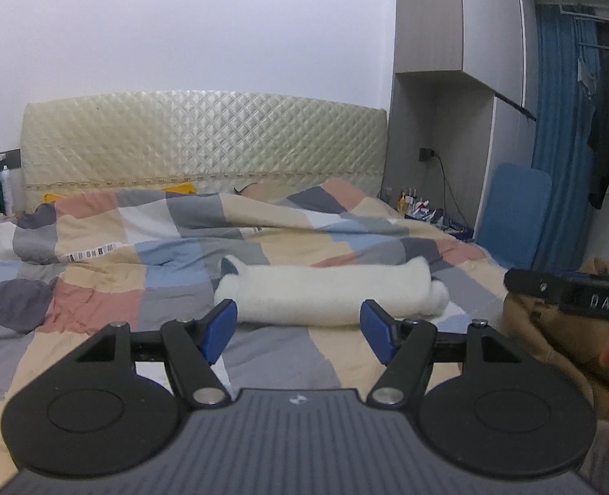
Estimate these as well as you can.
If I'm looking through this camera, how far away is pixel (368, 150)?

~5.0 ft.

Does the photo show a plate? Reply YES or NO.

NO.

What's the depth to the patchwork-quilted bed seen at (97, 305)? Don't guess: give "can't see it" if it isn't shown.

~1.8 ft.

